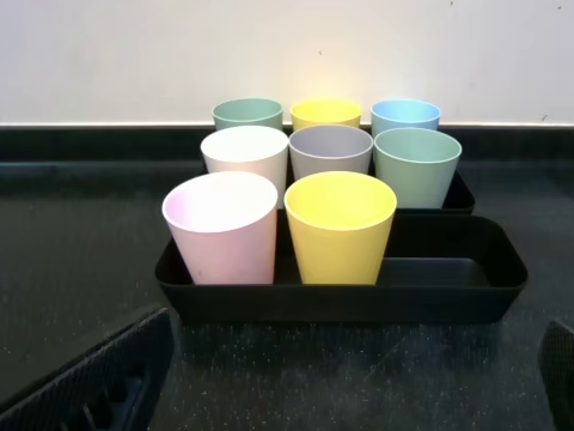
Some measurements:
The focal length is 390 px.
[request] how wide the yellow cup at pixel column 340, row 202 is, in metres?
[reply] around 0.063 metres
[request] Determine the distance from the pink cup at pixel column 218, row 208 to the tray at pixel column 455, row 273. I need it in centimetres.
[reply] around 19.6 centimetres
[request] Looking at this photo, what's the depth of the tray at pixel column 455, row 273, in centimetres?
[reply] around 32.1 centimetres
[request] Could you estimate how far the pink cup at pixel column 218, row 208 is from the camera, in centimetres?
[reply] around 28.0 centimetres
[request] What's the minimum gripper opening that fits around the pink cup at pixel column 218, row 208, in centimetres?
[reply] around 6.4 centimetres
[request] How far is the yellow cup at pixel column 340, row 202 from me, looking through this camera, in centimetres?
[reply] around 29.1 centimetres
